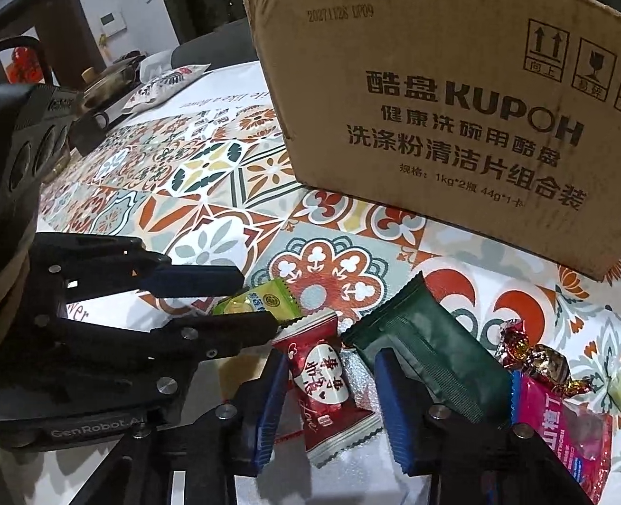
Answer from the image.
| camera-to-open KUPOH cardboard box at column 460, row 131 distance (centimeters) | 12 |
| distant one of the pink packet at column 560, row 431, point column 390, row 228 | point column 390, row 228 |
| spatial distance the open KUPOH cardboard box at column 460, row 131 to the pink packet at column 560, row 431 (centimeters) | 14 |
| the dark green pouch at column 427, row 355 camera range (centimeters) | 12 |
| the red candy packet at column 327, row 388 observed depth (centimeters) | 11 |
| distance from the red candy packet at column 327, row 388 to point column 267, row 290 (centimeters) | 7 |
